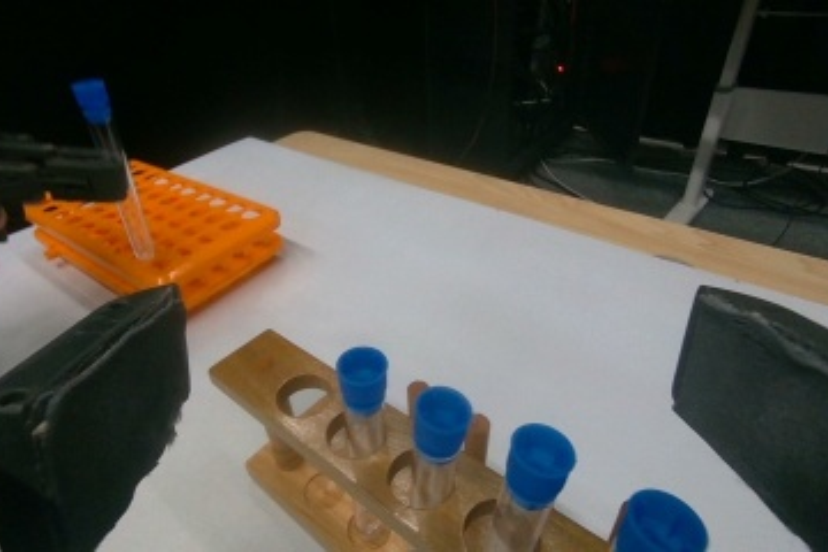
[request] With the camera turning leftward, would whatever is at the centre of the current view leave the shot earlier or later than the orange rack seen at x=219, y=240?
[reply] earlier
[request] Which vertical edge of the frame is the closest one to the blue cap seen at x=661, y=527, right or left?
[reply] right
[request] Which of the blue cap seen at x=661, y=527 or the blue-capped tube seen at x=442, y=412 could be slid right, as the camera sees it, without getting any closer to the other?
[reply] the blue cap
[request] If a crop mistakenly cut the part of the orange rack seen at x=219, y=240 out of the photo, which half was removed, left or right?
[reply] left
